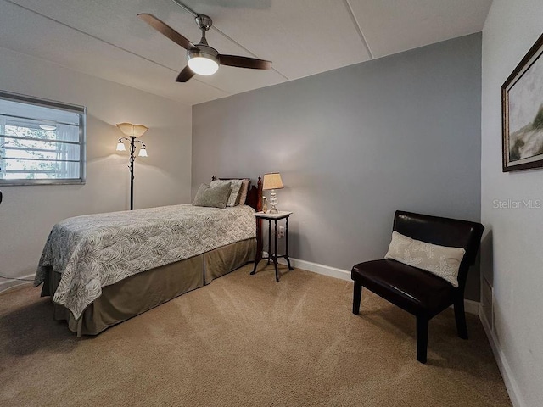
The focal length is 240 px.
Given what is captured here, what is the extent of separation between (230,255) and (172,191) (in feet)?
6.14

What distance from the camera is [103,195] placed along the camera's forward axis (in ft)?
11.0

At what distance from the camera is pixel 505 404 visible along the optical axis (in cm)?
129

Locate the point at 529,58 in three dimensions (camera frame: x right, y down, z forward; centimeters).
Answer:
(121, -68, 114)

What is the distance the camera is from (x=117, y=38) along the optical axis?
2299mm

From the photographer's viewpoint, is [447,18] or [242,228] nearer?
[447,18]

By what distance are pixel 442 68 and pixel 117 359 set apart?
353 cm

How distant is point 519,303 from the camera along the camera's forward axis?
1.28 metres

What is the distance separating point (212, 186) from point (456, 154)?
2.93 m

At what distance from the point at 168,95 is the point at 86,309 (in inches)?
129

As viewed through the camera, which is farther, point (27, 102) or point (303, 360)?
point (27, 102)

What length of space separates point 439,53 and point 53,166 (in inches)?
174

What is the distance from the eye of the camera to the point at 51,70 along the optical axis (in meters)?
2.81

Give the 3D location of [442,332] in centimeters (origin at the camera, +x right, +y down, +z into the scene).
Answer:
(133, 100, 189)

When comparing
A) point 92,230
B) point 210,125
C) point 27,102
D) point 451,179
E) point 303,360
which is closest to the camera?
point 303,360

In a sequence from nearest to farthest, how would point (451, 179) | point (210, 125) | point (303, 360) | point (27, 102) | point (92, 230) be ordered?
1. point (303, 360)
2. point (92, 230)
3. point (451, 179)
4. point (27, 102)
5. point (210, 125)

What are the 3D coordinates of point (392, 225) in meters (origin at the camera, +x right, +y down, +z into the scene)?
(1.29, 0.24, 2.60)

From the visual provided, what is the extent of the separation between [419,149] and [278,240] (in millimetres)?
2026

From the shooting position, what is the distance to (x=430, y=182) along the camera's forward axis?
2359 millimetres

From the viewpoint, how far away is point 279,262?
3436mm

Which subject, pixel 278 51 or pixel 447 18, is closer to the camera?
pixel 447 18

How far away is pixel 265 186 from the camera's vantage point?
121 inches

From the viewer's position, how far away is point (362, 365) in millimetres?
1571
